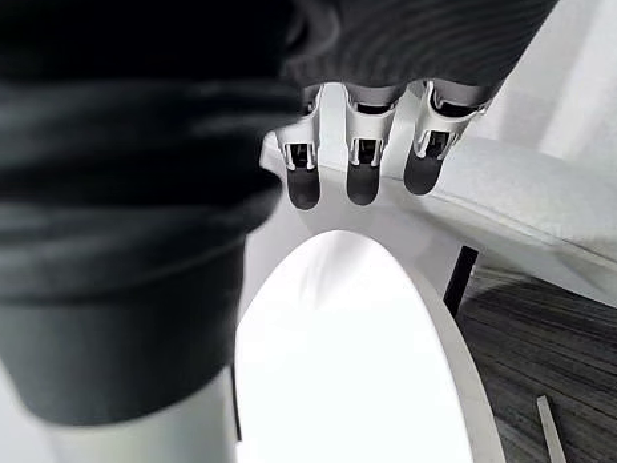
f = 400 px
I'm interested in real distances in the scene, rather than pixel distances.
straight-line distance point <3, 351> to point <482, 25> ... 3.3 inches.
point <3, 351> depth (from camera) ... 2.2 inches.
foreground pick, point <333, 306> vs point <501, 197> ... Point <501, 197>.
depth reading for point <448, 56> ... 2.8 inches.
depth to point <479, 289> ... 35.9 inches.
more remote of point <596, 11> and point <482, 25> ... Point <596, 11>.
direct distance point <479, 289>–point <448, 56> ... 36.8 inches.
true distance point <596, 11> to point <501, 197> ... 10.2 inches.
